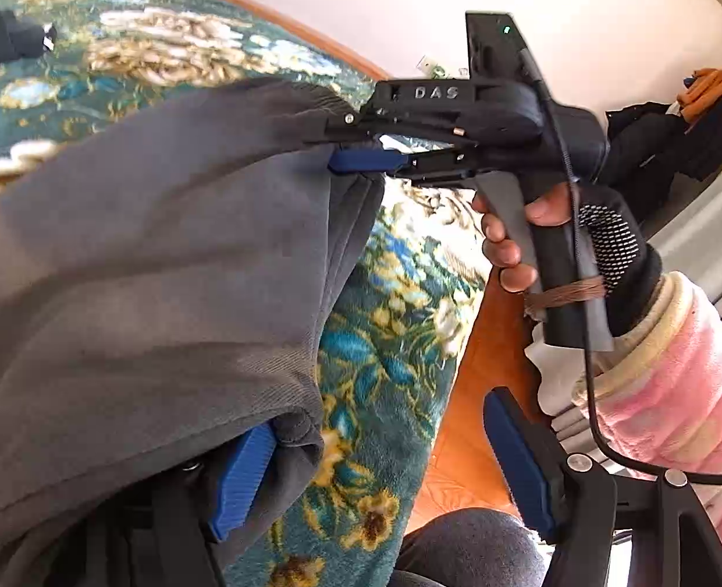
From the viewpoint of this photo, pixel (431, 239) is 14.3 in away.
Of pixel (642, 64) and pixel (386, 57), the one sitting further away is pixel (386, 57).
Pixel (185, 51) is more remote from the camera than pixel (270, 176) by 7.2 in.
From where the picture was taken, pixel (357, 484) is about 6.6 in away.
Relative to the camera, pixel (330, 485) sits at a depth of 6.3 in.
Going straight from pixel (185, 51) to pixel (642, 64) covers 77.8 in.
